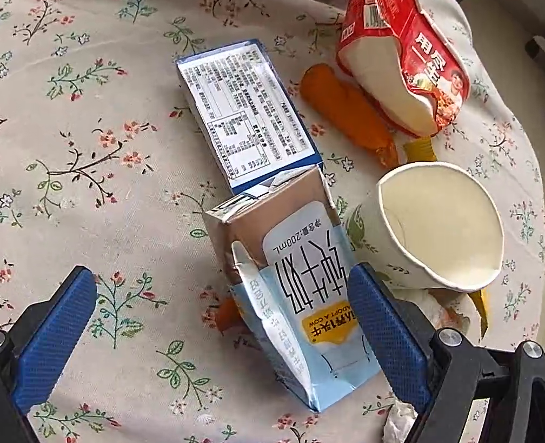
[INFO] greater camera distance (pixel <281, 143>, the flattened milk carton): pixel <281, 143>
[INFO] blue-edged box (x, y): <251, 114>
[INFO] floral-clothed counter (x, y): <13, 157>
